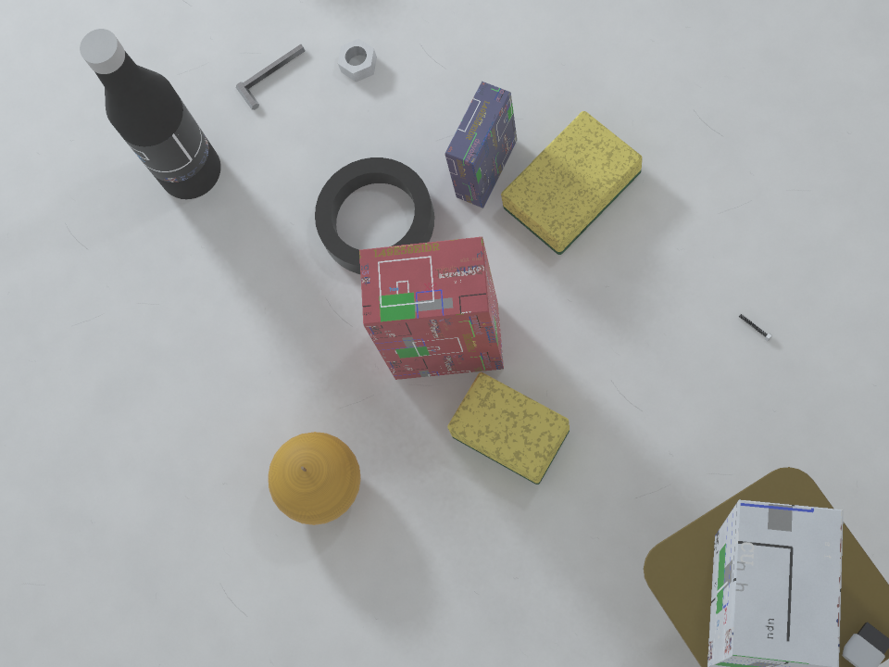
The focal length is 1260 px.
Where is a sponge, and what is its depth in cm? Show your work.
Location: (508, 428)
Endpoints: (462, 401), (556, 453)
Span in pixels = sqrt((556 - 462)**2 + (453 - 401)**2) = 107 px
True span ~ 8.9 cm
Distance = focal length * true span / span in pixels = 1260 * 8.9 / 107 = 104.8 cm
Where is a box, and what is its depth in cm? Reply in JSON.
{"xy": [482, 144], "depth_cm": 105.8}
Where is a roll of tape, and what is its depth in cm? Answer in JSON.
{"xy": [362, 178], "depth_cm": 114.9}
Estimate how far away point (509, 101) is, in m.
1.079
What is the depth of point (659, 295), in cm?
110.2
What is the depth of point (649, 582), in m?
0.913
